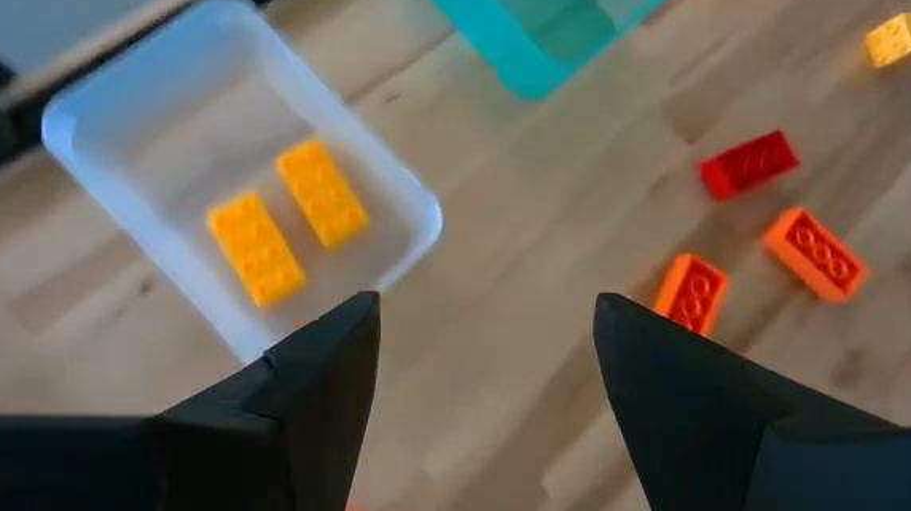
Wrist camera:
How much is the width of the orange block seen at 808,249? 1.5 in
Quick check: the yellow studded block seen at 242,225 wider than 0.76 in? Yes
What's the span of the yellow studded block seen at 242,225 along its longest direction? 2.6 in
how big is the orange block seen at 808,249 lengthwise 2.8 in
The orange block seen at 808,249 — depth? 14.6 in
